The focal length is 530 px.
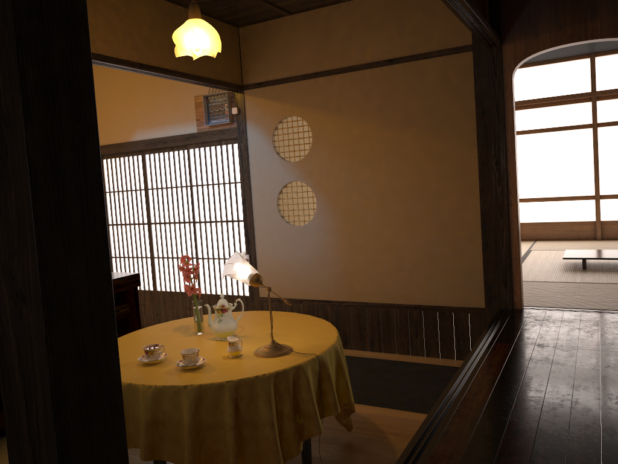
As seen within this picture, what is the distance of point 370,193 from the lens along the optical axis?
461 cm

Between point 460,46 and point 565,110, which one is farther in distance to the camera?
point 565,110

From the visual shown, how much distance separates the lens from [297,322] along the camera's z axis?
319cm

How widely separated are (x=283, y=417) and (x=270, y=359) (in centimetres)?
28

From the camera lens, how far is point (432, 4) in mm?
4219

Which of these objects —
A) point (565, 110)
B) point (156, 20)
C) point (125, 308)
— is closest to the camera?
point (125, 308)

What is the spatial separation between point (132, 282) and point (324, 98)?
2268mm

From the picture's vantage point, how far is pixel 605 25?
3.68 meters

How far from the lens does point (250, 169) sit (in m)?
5.17

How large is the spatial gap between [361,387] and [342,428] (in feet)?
2.13

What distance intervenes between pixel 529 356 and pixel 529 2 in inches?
99.2

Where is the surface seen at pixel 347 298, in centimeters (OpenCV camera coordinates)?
(35, 73, 479)

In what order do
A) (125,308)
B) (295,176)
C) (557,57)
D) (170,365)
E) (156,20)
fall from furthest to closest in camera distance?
(557,57), (295,176), (156,20), (125,308), (170,365)

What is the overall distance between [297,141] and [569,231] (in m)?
4.31

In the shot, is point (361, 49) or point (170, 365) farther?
point (361, 49)

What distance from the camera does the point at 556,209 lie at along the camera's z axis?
11.5 m

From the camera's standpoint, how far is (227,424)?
89.8 inches

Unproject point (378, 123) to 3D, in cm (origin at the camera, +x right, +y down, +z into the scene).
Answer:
(58, -78, 452)

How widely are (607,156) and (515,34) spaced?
8507 mm

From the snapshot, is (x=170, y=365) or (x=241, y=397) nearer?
(x=241, y=397)

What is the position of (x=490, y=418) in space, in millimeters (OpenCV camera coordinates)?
(793, 882, 2340)

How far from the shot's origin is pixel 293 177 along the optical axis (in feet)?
16.3

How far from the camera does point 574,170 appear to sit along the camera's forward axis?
11.3 m
